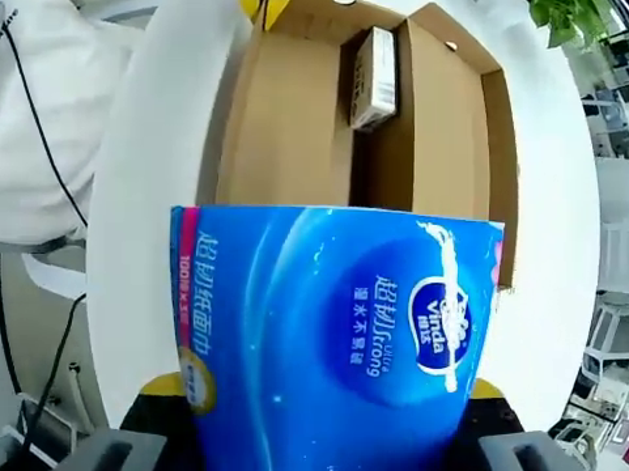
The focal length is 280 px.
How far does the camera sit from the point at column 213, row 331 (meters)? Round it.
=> That's 0.06 meters.
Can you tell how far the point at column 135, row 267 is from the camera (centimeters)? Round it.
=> Depth: 24 centimeters.
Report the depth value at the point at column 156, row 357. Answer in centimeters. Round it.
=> It's roughly 24 centimeters from the lens.
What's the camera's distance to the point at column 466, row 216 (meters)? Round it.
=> That's 0.26 meters.
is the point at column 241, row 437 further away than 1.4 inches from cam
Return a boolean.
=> true
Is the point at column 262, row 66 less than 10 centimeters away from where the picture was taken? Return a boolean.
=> false
